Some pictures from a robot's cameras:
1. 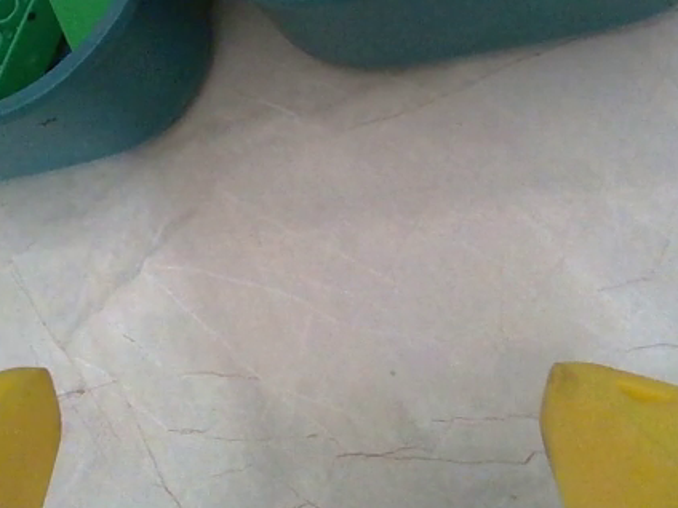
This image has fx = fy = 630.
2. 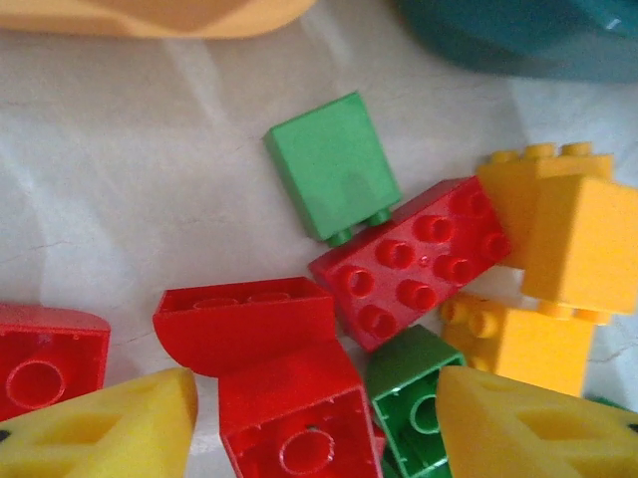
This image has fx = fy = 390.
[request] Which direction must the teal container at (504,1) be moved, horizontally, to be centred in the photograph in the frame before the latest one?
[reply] left
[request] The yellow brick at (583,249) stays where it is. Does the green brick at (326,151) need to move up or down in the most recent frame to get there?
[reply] down
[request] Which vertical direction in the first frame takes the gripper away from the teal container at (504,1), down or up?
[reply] down
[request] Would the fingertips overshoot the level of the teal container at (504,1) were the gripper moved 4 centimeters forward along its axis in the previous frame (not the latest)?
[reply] no
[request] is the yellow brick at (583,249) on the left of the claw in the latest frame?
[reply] no
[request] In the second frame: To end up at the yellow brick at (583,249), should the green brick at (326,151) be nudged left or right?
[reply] right
